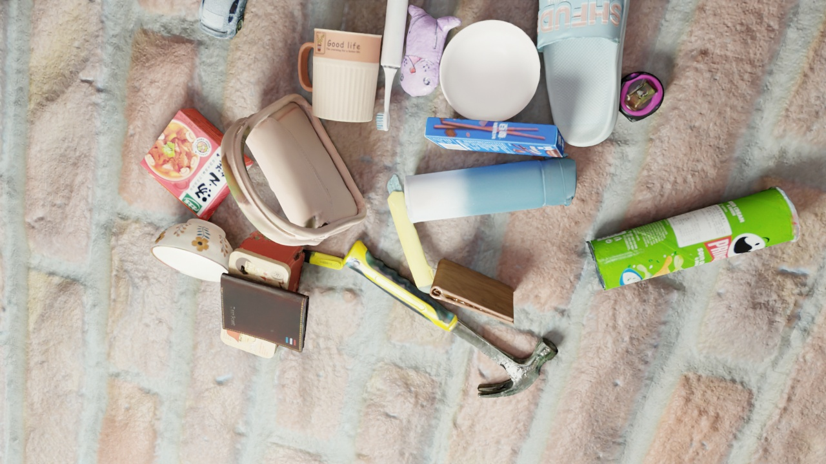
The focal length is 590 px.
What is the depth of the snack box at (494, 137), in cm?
72.2
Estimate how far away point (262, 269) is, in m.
0.808
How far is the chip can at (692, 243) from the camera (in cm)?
74.6
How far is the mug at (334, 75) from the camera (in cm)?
75.2
